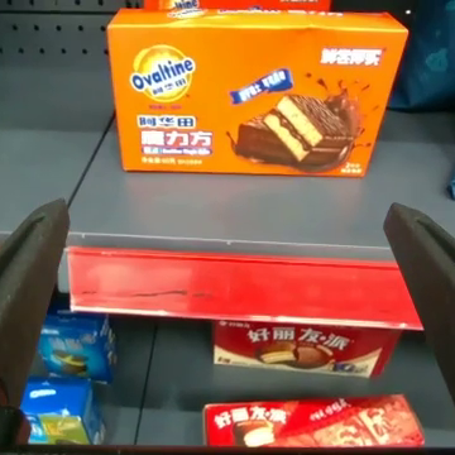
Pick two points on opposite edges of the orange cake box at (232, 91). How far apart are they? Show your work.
Physical size ≈ 18.1 cm
Edge pixels: (114, 88), (388, 95)
Size in pixels = √((388 − 114)² + (95 − 88)²) = 274 px
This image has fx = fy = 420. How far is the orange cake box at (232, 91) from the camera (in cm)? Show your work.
Depth = focal length × physical size / size in pixels = 420 × 18.1 / 274 = 27.7 cm
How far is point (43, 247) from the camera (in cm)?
10.4
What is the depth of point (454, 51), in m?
0.340
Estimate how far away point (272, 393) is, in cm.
58.6
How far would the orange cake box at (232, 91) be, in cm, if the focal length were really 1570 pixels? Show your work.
Depth = focal length × physical size / size in pixels = 1570 × 18.1 / 274 = 103.7 cm
